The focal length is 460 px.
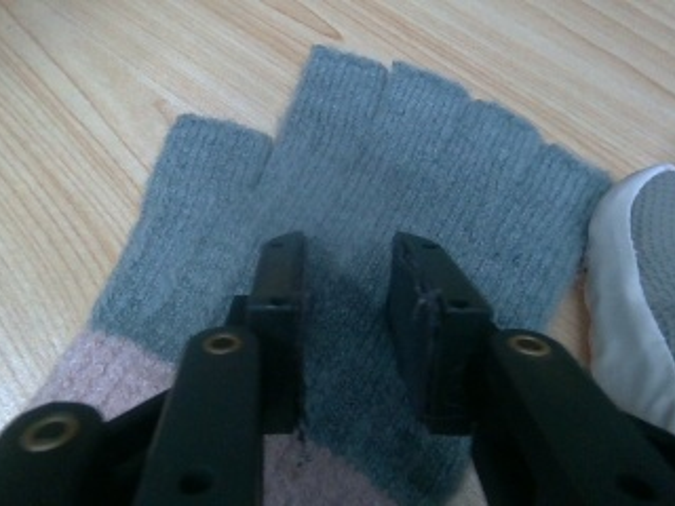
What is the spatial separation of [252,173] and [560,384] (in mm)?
74

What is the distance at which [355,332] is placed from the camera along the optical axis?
0.09 metres

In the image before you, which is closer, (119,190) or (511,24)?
(119,190)

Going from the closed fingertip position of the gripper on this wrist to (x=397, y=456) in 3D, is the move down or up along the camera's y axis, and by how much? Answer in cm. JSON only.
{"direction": "down", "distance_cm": 3.0}

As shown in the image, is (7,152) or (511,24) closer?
(7,152)

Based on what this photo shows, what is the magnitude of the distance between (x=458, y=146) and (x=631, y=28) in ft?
0.32

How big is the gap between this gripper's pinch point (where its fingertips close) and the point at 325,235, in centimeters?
1.8

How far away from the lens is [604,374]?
0.10 m

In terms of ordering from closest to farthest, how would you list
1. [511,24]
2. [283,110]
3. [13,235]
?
[13,235] → [283,110] → [511,24]

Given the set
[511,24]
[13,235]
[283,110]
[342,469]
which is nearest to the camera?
[342,469]

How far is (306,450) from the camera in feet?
0.26

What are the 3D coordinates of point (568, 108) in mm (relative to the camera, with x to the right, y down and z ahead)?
(71, -45, 146)

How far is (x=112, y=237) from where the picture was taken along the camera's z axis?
11.8cm

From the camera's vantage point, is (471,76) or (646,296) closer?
(646,296)

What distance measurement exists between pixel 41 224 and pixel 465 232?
0.358ft

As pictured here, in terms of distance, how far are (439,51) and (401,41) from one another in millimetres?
13

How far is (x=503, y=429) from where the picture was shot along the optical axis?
62 millimetres

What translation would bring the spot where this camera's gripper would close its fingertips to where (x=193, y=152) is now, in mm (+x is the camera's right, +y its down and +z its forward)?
(-37, -32, 2)

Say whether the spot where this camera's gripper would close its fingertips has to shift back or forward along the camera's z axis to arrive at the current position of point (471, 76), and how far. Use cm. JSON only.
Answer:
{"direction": "forward", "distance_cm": 3.5}

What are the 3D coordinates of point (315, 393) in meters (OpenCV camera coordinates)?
(-0.004, 0.026, 0.084)

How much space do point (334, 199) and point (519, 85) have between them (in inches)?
3.32

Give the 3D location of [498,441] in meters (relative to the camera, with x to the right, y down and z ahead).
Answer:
(0.022, 0.026, 0.064)

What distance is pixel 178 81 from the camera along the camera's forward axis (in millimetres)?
139

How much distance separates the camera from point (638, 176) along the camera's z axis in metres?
0.11

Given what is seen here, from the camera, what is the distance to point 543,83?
0.490 feet

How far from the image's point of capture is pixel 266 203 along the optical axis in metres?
0.10
